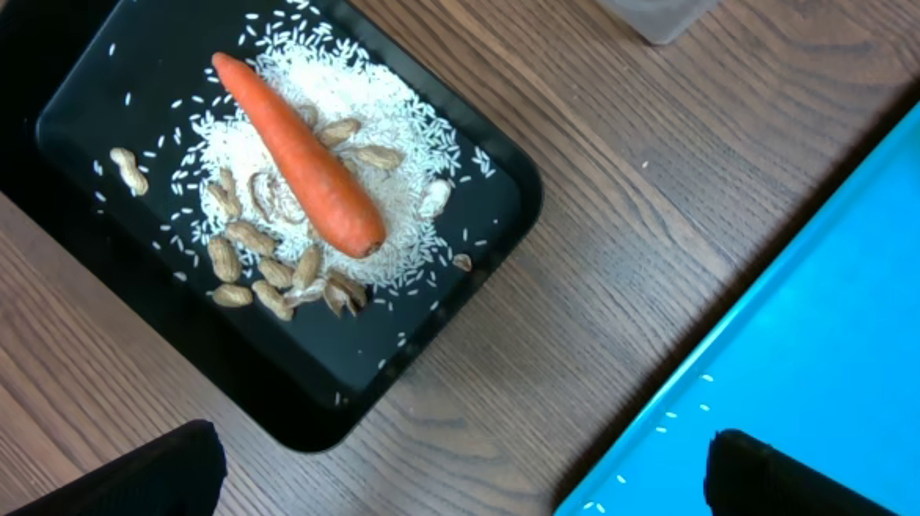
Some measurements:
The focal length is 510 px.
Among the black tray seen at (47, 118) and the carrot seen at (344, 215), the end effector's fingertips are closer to the carrot.
